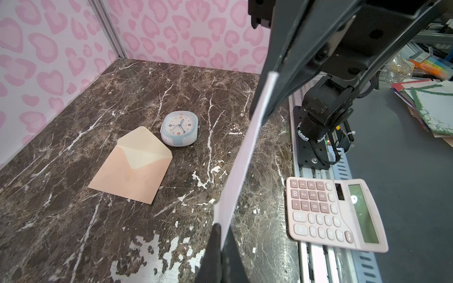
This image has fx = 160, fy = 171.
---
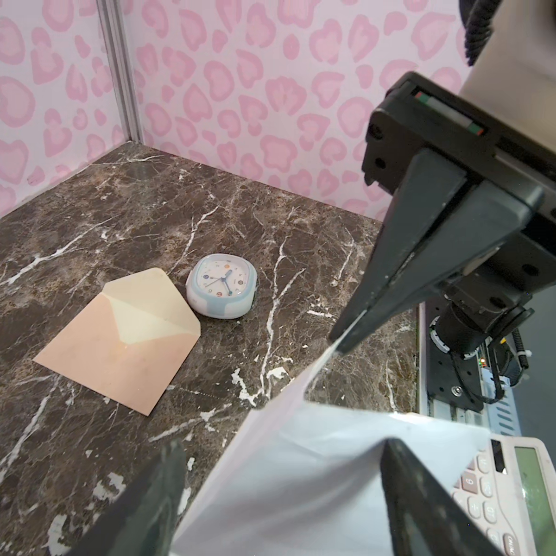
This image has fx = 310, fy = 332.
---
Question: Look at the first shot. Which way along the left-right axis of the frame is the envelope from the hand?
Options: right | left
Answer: left

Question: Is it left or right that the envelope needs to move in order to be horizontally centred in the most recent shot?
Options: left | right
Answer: right

